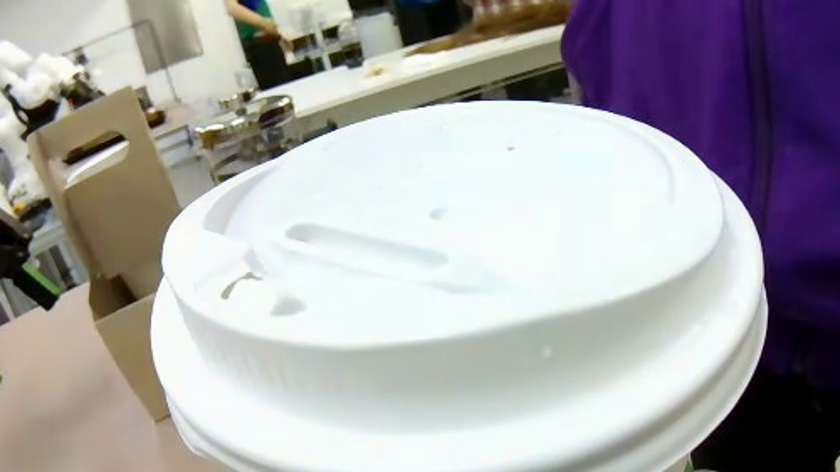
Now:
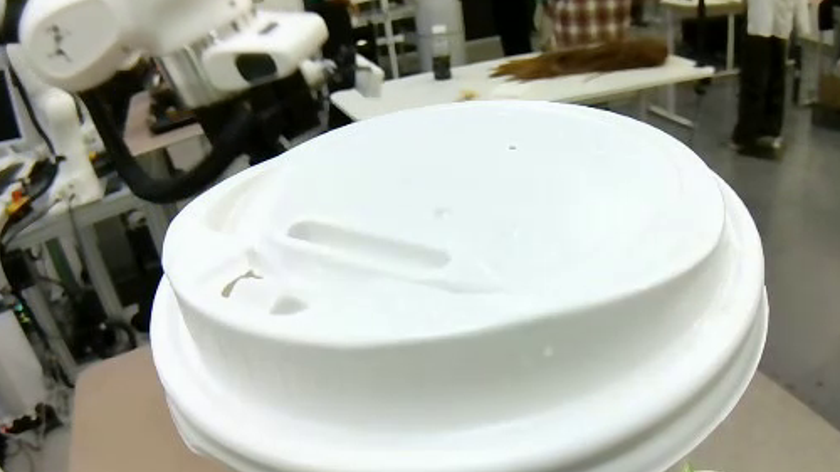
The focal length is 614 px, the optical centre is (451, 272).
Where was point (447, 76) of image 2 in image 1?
[360, 63]
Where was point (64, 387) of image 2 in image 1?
hidden
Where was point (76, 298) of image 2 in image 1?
hidden
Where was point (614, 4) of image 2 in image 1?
out of view
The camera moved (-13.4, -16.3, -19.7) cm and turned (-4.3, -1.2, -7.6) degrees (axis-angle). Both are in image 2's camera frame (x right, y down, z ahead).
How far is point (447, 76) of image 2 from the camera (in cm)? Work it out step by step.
Match in image 1: (360, 63)
Lens distortion: too large to triangulate
Estimated depth ≈ 196.1 cm
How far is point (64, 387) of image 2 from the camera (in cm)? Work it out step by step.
Match in image 1: hidden, so can't triangulate
Estimated depth ≈ 217.8 cm
